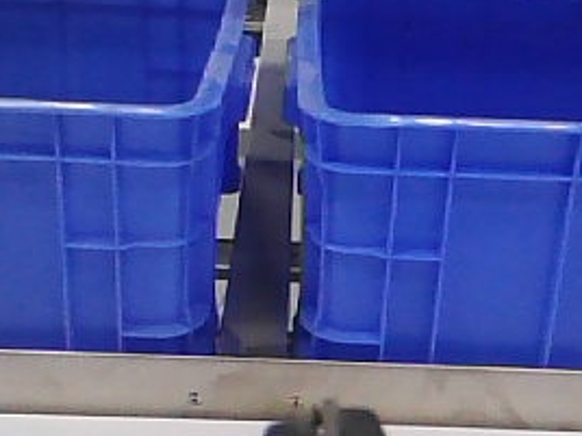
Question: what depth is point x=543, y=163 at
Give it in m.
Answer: 0.539 m

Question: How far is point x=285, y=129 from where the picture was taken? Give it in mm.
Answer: 907 mm

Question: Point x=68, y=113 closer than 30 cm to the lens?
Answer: nope

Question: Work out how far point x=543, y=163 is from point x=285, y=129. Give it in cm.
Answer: 39.4 cm

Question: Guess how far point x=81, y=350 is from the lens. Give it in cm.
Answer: 60.0 cm

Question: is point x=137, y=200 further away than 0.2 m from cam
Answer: yep

